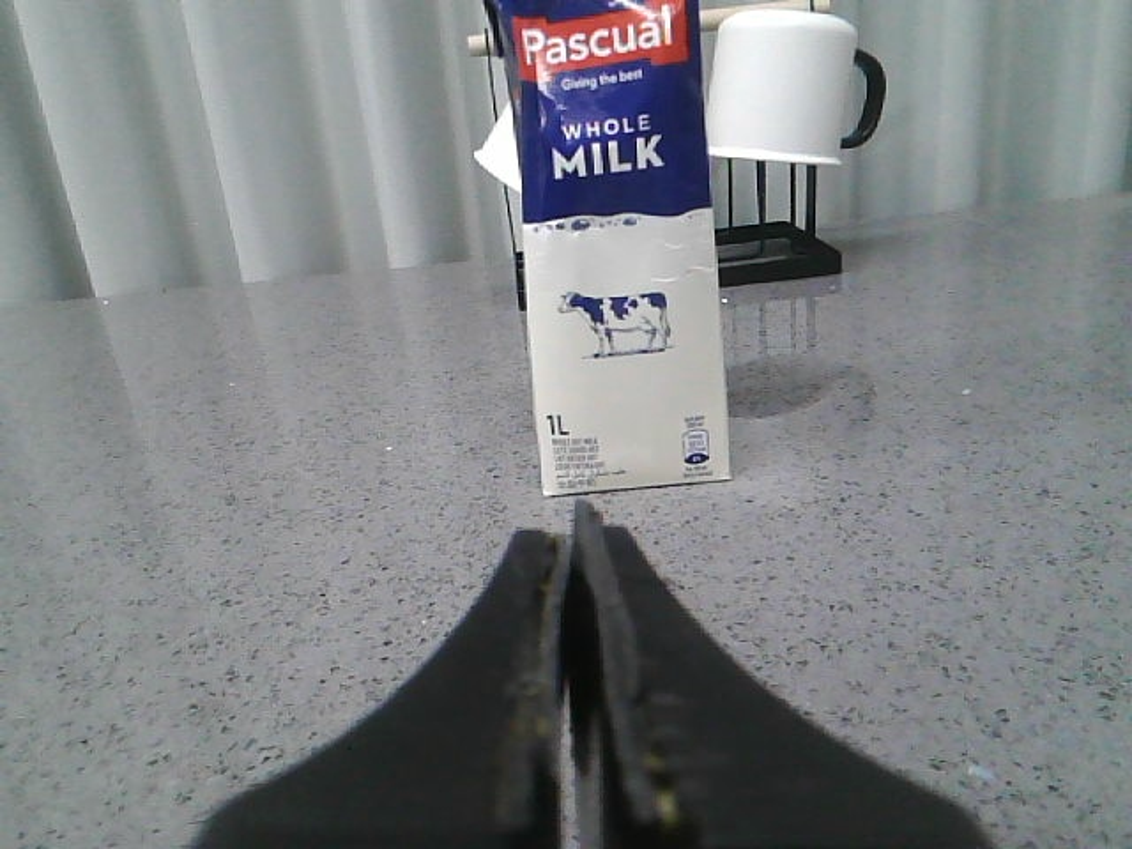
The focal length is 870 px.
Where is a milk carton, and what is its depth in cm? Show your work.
Pixel: (619, 248)
Endpoints: (524, 248), (713, 235)
Apparent size = √((713 − 524)² + (248 − 235)²) = 189 px
Physical size ≈ 6.5 cm
Depth = focal length × physical size ÷ apparent size = 870 × 6.5 ÷ 189 = 29.9 cm
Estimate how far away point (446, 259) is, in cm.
78.7
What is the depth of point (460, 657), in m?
0.081
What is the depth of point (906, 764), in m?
0.203
